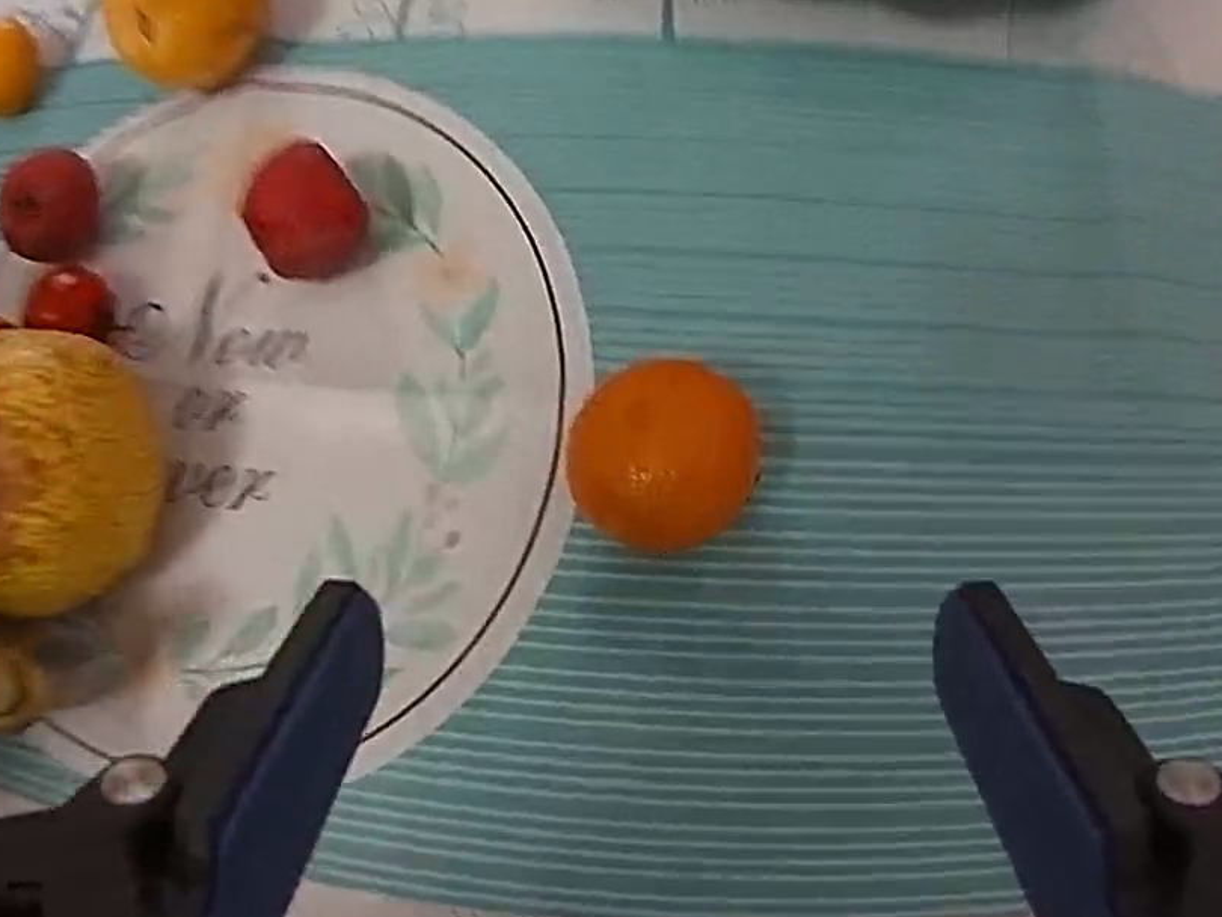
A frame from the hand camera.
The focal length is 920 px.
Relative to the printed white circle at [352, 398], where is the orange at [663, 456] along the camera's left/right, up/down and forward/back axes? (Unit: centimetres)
right: 7.4, then down: 0.9, then back: 3.7
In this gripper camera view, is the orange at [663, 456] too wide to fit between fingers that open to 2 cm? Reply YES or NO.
YES.
